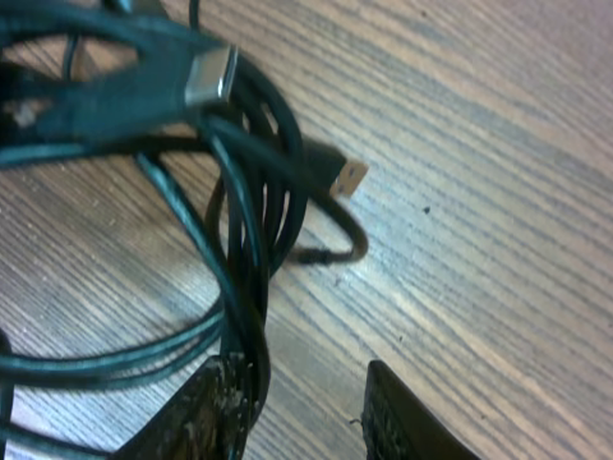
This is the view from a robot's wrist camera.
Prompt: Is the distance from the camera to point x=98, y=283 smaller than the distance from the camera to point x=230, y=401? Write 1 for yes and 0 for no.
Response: 0

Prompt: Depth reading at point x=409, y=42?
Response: 221 millimetres

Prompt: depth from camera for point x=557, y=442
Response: 208 millimetres

